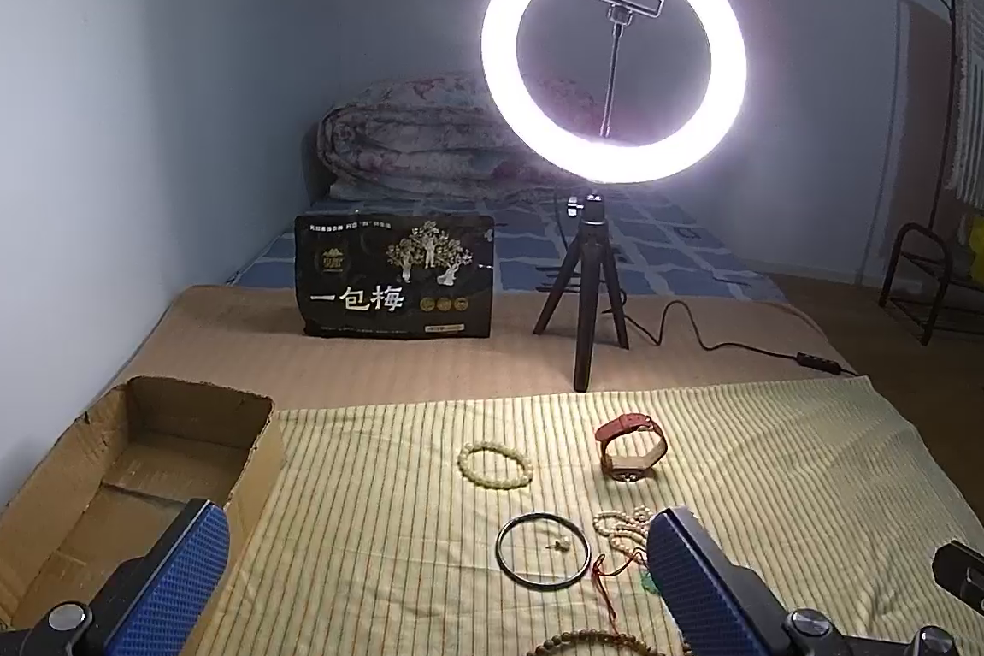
<question>Is the black snack bag at (367, 274) wider than 100 mm in width?</question>
<answer>yes</answer>
<question>Please say whether the black snack bag at (367, 274) appears left or right of the cardboard box at (157, 443) in the photo.</question>
<answer>right</answer>
<question>The striped cloth at (367, 613) is the goal: which vertical direction on screen gets the black snack bag at (367, 274) there?</question>
<answer>down</answer>
<question>right or left: where does the striped cloth at (367, 613) have to go to get to the cardboard box at (157, 443)?</question>
<answer>left</answer>
<question>Relative to the black snack bag at (367, 274), is the striped cloth at (367, 613) closer to or farther from the camera?</question>
<answer>closer</answer>
<question>For reaching the cardboard box at (157, 443), does the black snack bag at (367, 274) go up or down in the picture?</question>
<answer>down</answer>
